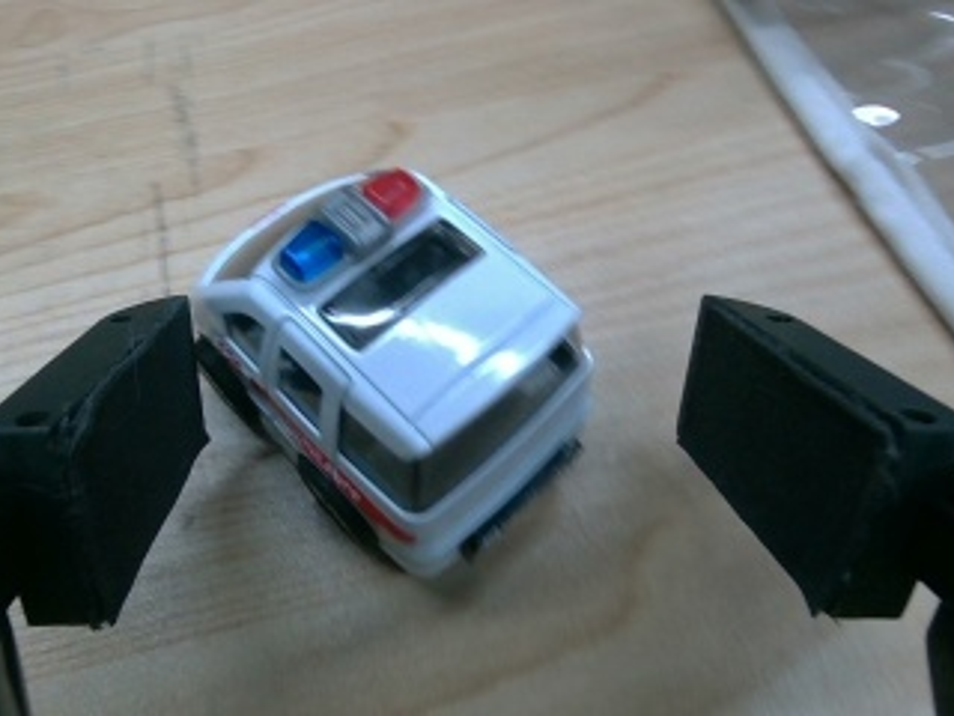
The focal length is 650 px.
The toy police van — how wide is it in reality, in millimeters? Digits only.
58
How much distance separates the camera from the toy police van, in millimeters? Digits only.
87
